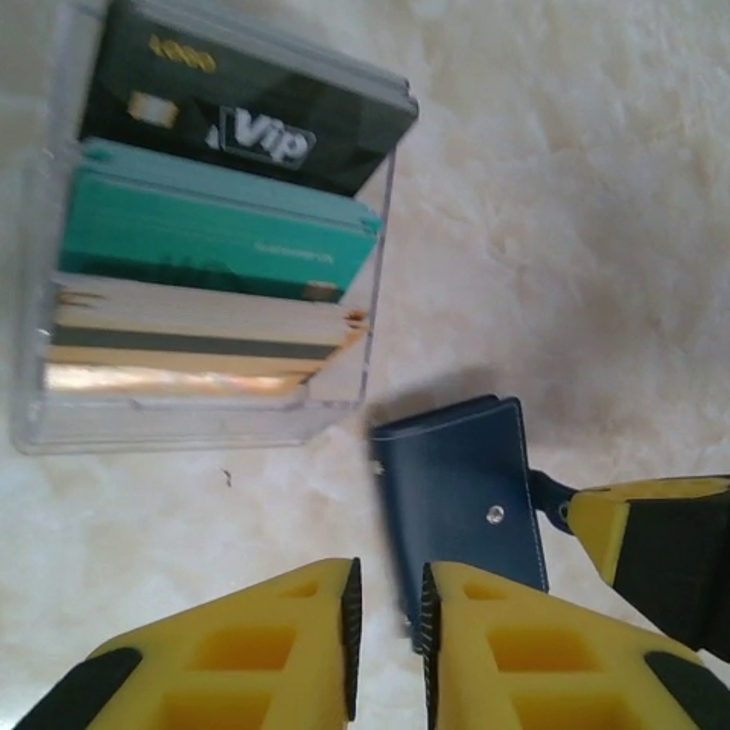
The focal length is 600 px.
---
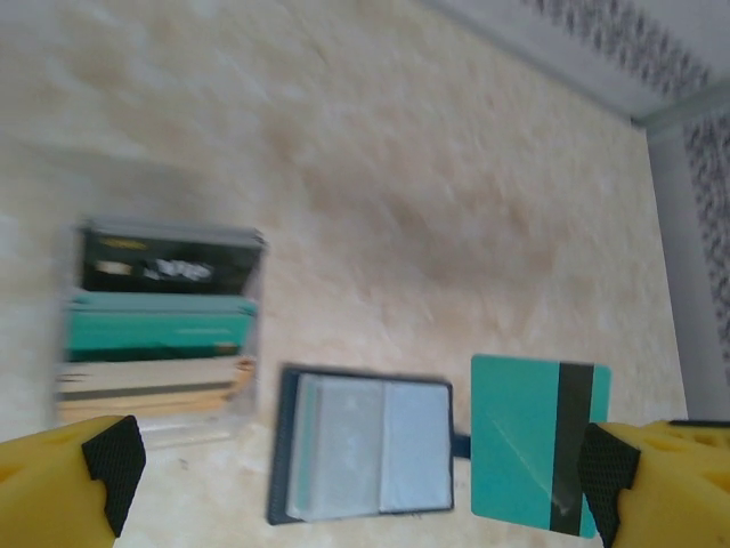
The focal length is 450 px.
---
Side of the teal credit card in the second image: right.
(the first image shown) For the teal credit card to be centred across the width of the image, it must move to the right.
